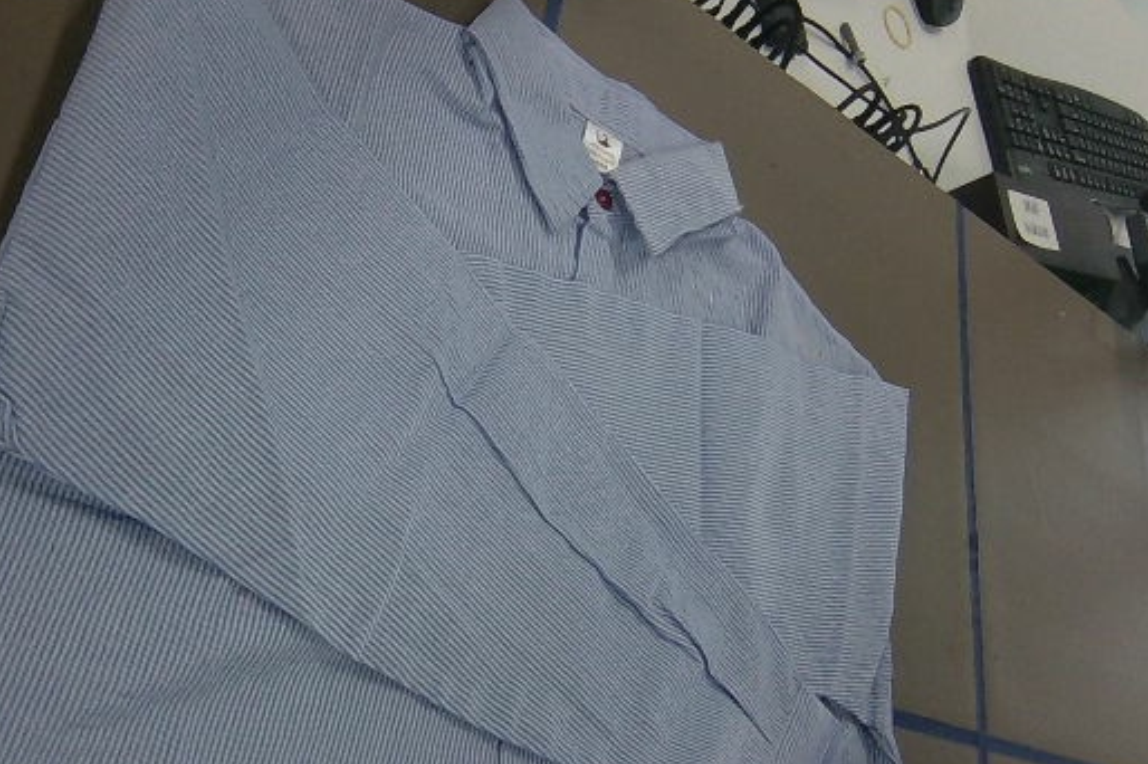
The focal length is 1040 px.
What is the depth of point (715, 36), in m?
0.644
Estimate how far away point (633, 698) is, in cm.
48.0
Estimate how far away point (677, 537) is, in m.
0.521
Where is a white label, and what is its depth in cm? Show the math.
Position in the image: (1028, 208)
Edges: (1026, 195), (1041, 246)
Apparent span = sqrt((1041 - 1026)**2 + (246 - 195)**2) = 53 px
Physical span ~ 5.0 cm
Depth = focal length * physical span / apparent span = 1040 * 5.0 / 53 = 98.1 cm
